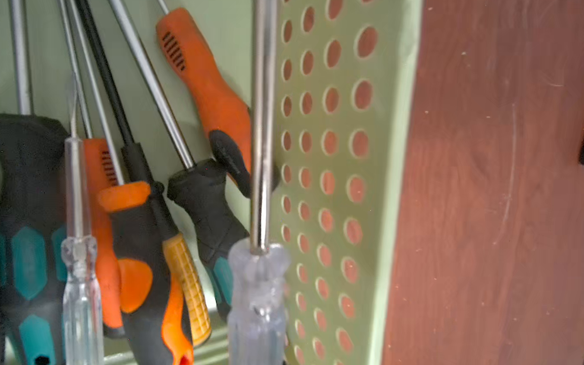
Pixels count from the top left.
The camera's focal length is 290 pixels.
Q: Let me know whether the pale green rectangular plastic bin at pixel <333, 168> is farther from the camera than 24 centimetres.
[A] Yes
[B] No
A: B
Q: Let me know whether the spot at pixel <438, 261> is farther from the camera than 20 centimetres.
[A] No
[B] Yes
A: B
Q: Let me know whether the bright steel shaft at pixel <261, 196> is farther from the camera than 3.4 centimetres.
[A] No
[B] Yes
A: B
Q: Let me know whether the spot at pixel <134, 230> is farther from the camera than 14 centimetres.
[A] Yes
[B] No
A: B
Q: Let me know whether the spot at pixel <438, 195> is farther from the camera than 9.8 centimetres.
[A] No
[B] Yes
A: B
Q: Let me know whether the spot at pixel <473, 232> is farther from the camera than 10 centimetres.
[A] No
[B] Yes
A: B
